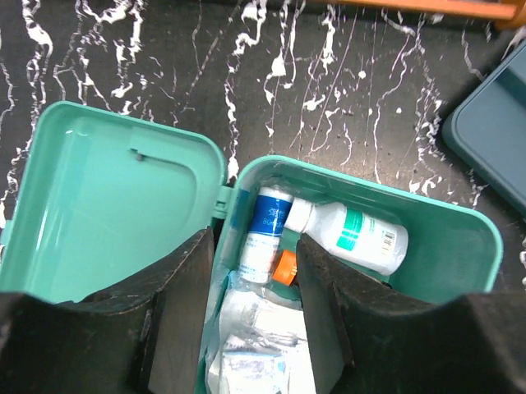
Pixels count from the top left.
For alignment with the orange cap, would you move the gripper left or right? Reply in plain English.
To center on the orange cap, the arm must translate right.
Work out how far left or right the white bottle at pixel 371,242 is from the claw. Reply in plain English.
The side-to-side move that centers the gripper on the white bottle at pixel 371,242 is 9 centimetres right.
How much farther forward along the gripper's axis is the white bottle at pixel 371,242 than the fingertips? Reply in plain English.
The remaining forward travel before the fingers are even with the white bottle at pixel 371,242 is 6 centimetres.
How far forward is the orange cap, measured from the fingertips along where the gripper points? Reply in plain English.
The approach depth from the fingertips to the orange cap is about 5 centimetres.
